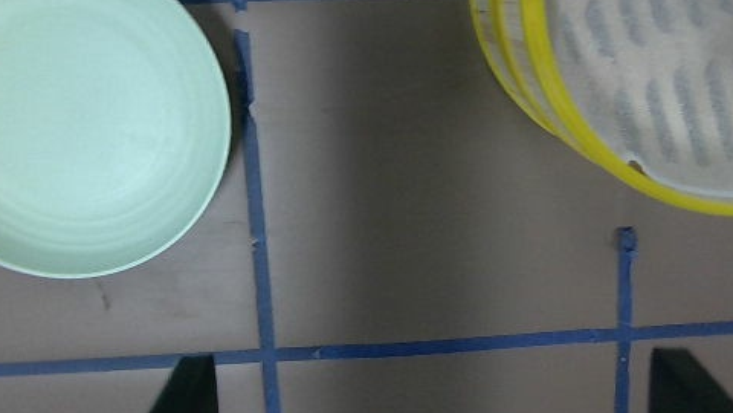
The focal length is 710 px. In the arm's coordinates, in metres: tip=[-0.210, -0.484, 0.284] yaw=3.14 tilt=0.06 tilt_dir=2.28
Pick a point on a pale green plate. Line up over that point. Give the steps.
Pale green plate: at (55, 106)
Where the gripper would land: (378, 135)
Error right in the picture ≈ -0.198 m
Error up in the picture ≈ 0.025 m
Picture right, in the arm's axes = (cos(yaw), sin(yaw)) = (cos(3.14), sin(3.14)) = (-1.000, 0.002)
Picture up, in the arm's axes = (-sin(yaw), cos(yaw)) = (-0.002, -1.000)
Move = error right × picture right + error up × picture up = -0.198 × (-1.000, 0.002) + 0.025 × (-0.002, -1.000) = (0.198, -0.025) m
Goal = tip + move = (-0.210, -0.484) + (0.198, -0.025) = (-0.012, -0.509) m
Length of the move = √(0.198² + (-0.025)²) = 0.200 m
Already lined up (within 0.02 m)? 0.200 ≥ 0.02, so no
